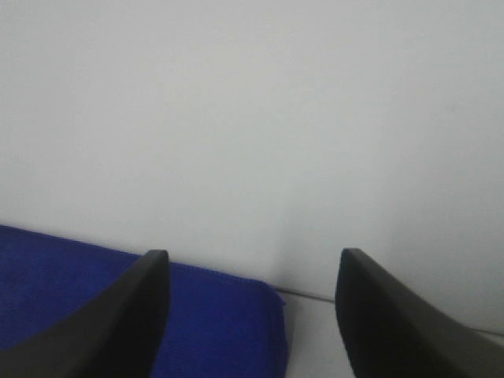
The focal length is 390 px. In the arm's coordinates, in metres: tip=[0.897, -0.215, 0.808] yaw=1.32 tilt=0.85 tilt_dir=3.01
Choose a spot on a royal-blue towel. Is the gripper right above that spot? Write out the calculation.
Royal-blue towel: at (224, 328)
Spot straight below the gripper: (269, 314)
Gap right in the image ≈ -0.021 m
Gap up in the image ≈ -0.005 m
Image right, in the arm's axes = (cos(yaw), sin(yaw)) = (cos(1.32), sin(1.32)) = (0.248, 0.969)
Image up, in the arm's axes = (-sin(yaw), cos(yaw)) = (-0.969, 0.248)
Move = gap right × image right + gap up × image up = -0.021 × (0.248, 0.969) + (-0.005) × (-0.969, 0.248) = (0.000, -0.022) m
Target = tip + move = (0.897, -0.215) + (0.000, -0.022) = (0.897, -0.237) m
Distance to move = √(0.000² + (-0.022)²) = 0.022 m
Lined up (within 0.02 m)? 0.022 ≥ 0.02, so no
